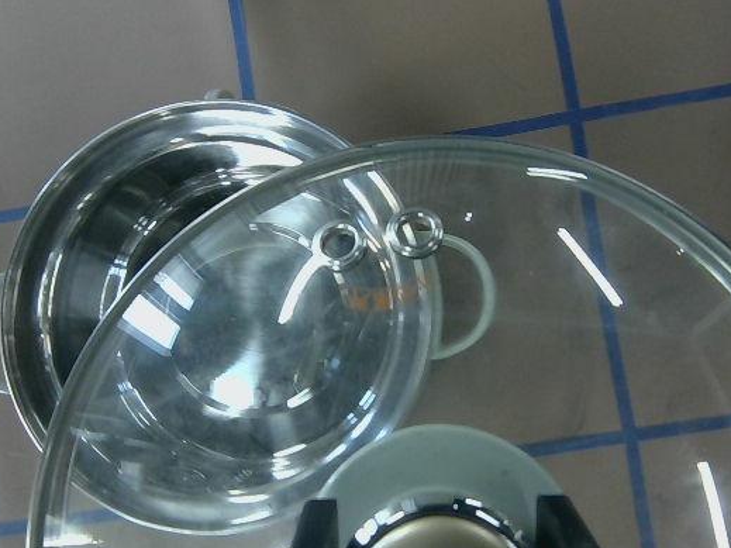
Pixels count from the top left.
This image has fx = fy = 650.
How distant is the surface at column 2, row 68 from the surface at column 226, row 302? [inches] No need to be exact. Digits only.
16
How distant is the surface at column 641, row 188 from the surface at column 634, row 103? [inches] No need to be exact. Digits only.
13
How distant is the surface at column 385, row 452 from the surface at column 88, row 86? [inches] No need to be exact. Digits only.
18
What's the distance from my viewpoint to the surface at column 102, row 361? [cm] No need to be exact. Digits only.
21
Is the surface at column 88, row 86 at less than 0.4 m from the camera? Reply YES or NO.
NO
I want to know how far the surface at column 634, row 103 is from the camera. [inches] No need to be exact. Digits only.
19
